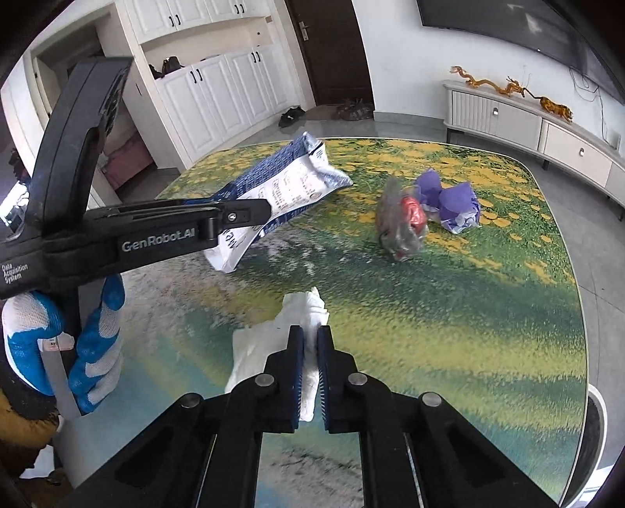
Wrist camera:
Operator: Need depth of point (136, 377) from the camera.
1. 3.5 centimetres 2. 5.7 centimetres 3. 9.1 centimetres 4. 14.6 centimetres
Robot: 4. 14.6 centimetres
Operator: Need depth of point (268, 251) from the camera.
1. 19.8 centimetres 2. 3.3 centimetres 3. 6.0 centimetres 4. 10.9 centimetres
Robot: 1. 19.8 centimetres
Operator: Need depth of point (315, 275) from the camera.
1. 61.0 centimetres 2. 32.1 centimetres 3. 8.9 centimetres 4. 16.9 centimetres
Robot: 4. 16.9 centimetres
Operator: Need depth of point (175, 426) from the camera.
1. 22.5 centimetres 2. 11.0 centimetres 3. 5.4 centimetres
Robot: 3. 5.4 centimetres
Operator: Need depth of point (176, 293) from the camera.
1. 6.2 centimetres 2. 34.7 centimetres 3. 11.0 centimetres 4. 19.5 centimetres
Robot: 4. 19.5 centimetres
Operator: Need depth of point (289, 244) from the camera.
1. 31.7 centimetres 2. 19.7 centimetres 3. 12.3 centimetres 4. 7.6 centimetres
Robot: 2. 19.7 centimetres
